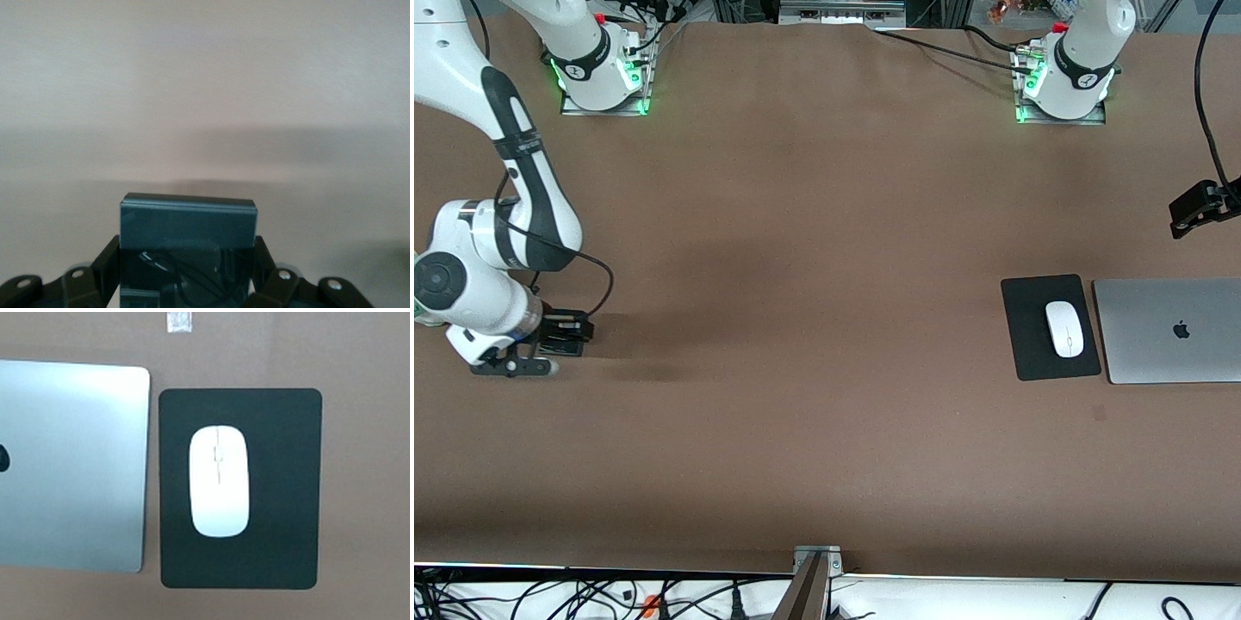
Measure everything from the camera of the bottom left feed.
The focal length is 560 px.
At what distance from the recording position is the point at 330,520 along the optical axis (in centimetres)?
57.6

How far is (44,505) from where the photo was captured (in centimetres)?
56.7

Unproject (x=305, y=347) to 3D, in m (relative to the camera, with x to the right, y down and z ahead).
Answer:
(0.099, -0.117, 0.555)

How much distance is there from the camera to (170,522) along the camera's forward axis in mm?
576

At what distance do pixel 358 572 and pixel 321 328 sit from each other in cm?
25.2

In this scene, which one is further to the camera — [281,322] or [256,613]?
[256,613]

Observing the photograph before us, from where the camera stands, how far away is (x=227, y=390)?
559mm

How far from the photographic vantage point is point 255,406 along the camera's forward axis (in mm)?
561

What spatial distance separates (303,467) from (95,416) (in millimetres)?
214

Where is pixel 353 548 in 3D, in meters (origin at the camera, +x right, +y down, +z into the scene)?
(0.152, 0.086, 0.579)

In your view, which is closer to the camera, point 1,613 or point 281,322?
point 281,322

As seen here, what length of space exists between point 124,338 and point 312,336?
7.32 inches

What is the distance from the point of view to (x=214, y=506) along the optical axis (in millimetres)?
570

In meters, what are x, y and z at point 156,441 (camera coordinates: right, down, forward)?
(-0.050, -0.024, 0.566)

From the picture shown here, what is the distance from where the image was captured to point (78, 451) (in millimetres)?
559

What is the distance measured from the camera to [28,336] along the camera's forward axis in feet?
1.82

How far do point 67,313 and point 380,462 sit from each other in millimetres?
348

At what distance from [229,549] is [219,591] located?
0.05 meters

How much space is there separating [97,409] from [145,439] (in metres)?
0.06

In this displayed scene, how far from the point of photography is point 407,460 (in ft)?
1.86
